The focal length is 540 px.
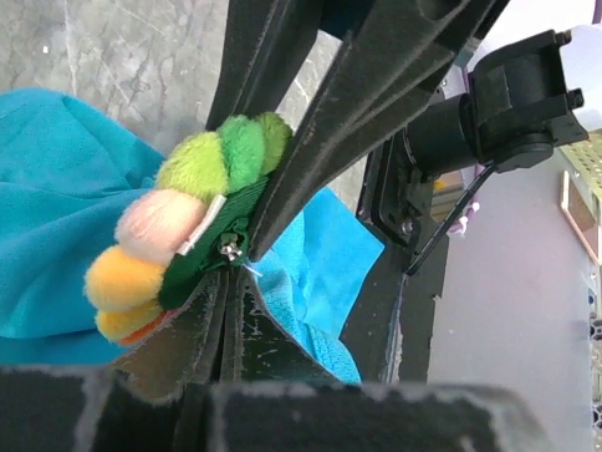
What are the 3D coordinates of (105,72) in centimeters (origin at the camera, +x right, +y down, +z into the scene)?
(-10.9, -8.5, 28.9)

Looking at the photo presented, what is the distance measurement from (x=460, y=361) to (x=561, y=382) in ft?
0.809

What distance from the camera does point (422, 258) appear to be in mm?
432

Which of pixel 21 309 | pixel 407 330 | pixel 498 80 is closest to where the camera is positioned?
pixel 21 309

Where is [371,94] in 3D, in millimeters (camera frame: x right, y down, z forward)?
(15, -29, 121)

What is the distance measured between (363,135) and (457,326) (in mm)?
391

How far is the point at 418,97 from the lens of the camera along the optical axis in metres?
0.166

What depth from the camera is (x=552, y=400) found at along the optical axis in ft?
2.105

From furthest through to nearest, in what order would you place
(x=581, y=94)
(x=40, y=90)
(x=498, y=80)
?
1. (x=498, y=80)
2. (x=581, y=94)
3. (x=40, y=90)

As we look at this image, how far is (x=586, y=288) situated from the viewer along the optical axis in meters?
0.813

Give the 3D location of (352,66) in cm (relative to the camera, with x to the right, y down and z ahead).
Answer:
(1.1, -3.5, 11.9)

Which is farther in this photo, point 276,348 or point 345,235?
point 345,235

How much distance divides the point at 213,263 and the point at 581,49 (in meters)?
0.355

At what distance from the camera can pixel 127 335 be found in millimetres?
124

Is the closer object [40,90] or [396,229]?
[40,90]

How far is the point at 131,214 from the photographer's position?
11.3cm

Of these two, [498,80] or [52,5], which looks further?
[498,80]

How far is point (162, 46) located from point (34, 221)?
0.539 ft

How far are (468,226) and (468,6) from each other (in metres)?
0.463

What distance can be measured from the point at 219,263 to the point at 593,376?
776mm

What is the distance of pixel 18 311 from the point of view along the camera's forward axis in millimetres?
185

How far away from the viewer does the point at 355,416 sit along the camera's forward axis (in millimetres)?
33

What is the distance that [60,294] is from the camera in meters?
0.194
